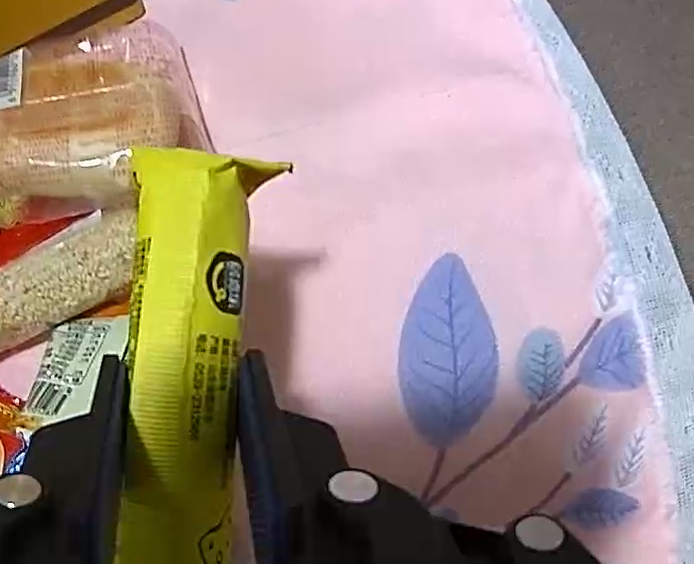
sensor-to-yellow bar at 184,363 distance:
4.3 in
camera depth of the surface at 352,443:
7.3 in
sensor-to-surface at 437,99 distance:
8.5 in
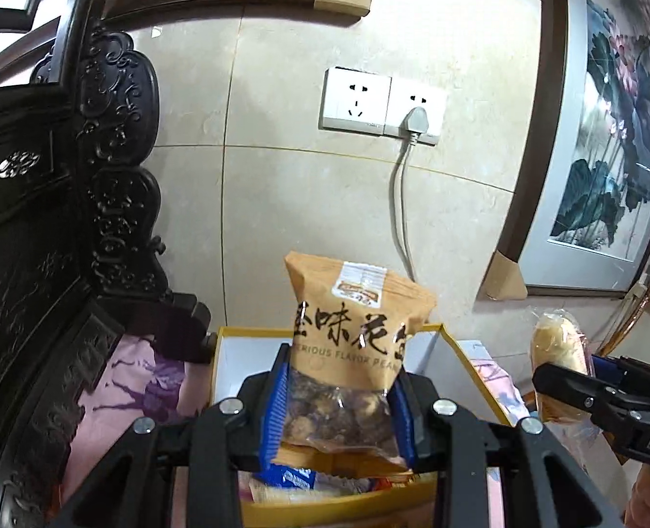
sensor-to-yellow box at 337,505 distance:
7.4 in
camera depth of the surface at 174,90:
12.8 in
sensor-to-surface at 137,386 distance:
14.2 in
